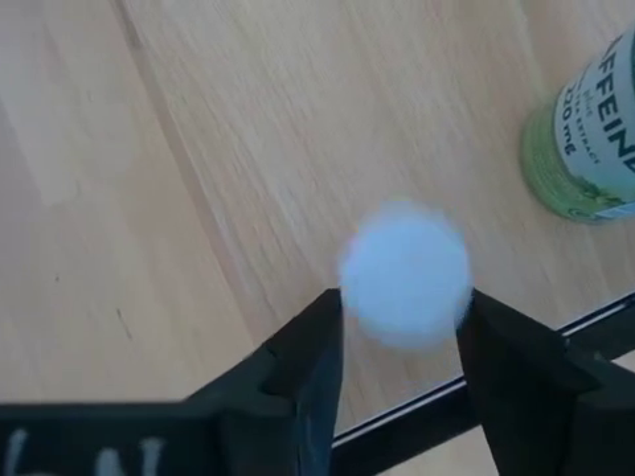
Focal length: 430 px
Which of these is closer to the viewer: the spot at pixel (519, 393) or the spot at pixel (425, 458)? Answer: The spot at pixel (519, 393).
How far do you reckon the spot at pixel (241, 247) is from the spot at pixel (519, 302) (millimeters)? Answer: 94 mm.
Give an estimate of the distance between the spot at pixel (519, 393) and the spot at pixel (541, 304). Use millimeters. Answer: 78 mm.
